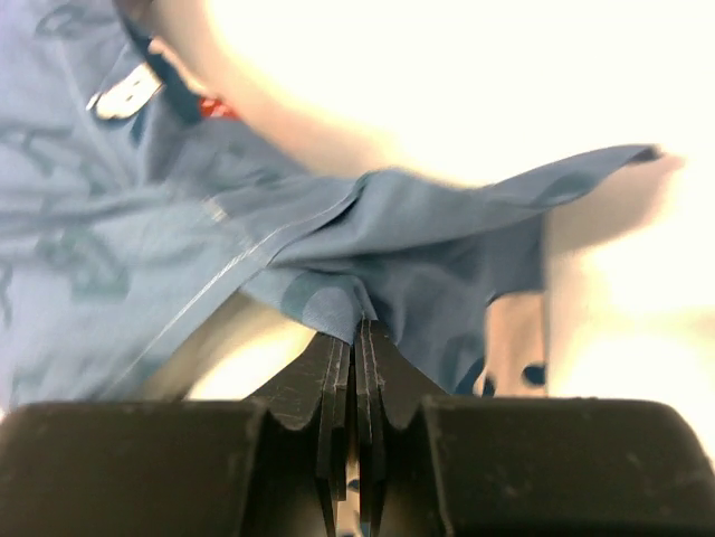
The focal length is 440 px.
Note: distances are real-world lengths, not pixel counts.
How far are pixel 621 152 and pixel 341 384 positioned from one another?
0.526ft

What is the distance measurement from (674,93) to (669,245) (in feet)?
0.217

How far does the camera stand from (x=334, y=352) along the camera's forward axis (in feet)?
0.352

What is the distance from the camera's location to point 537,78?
227 mm

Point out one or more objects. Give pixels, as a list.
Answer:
- pillowcase [447, 224]

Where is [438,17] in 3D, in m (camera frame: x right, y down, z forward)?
(0.050, -0.150, 0.262)

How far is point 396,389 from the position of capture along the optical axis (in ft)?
0.275

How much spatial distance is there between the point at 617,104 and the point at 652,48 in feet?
0.084

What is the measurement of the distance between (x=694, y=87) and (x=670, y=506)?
0.219 meters

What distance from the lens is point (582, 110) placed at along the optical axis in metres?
0.214

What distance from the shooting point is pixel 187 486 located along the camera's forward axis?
29 millimetres

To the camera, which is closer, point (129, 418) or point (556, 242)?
point (129, 418)

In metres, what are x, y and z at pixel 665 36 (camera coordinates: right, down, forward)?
(0.136, -0.101, 0.191)

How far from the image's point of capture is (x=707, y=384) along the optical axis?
0.612 feet

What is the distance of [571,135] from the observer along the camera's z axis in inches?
8.56

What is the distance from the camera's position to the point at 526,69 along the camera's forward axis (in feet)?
0.755

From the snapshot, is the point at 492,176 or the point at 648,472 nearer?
the point at 648,472
